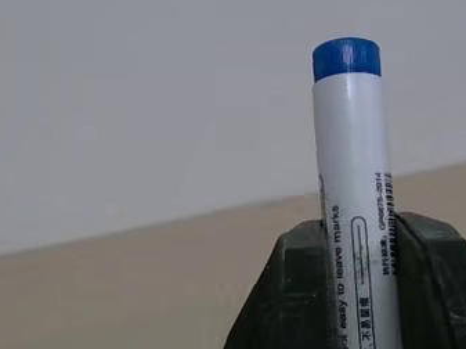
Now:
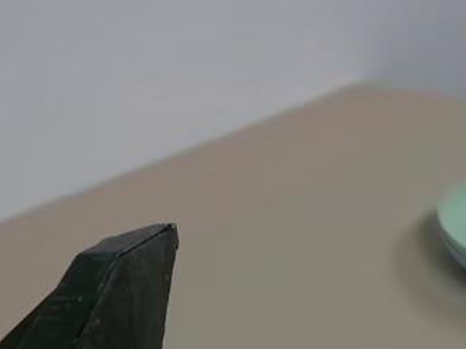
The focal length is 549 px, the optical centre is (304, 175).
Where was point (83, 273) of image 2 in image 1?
on the gripper
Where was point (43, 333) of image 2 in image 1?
on the gripper
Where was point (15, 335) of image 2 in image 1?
on the gripper
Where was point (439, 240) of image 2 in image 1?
out of view
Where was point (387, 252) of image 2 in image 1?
out of view
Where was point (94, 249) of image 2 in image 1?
on the gripper
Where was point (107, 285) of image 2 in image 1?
on the gripper
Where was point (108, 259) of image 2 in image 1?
on the gripper
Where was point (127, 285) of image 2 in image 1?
on the gripper
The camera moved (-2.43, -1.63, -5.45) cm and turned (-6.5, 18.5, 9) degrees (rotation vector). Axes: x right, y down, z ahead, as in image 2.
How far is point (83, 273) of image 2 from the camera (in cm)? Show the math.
Same point in image 1: it moves with the camera, so can't triangulate
Depth by eye: about 7.5 cm
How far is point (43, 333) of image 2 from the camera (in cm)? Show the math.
Same point in image 1: it moves with the camera, so can't triangulate
Depth by eye: about 6.4 cm
